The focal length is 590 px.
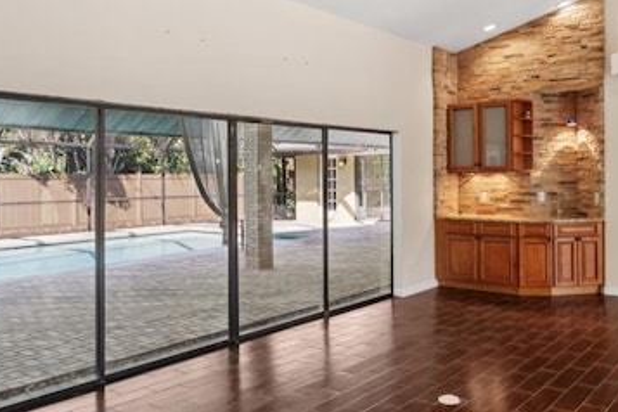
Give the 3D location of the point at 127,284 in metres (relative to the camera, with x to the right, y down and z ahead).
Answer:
(-2.23, 0.97, 7.82)

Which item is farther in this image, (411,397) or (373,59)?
(373,59)

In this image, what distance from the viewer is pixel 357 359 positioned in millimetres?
4976

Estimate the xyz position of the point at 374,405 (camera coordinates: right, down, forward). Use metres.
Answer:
(0.45, 1.33, 3.97)

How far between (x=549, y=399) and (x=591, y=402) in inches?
10.6

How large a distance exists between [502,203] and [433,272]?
1380mm

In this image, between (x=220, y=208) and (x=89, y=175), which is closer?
(x=89, y=175)

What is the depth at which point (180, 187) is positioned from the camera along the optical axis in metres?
5.74

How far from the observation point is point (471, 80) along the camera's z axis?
26.7 feet

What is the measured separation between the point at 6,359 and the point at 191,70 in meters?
2.77

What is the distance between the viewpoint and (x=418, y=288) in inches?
301

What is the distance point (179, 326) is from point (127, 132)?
2.12 meters

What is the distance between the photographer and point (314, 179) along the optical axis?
260 inches

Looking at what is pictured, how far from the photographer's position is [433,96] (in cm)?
789

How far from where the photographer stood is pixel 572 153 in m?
7.58

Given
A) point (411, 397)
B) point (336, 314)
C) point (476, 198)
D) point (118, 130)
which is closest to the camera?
point (411, 397)

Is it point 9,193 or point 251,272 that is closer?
point 9,193

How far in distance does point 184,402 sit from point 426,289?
424cm

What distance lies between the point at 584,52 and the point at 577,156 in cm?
139

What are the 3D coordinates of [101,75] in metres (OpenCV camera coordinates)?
(-1.45, -0.93, 4.36)

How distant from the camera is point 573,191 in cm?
761

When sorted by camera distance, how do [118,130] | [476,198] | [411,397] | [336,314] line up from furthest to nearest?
[476,198] > [336,314] > [118,130] > [411,397]

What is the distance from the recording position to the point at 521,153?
24.8 ft
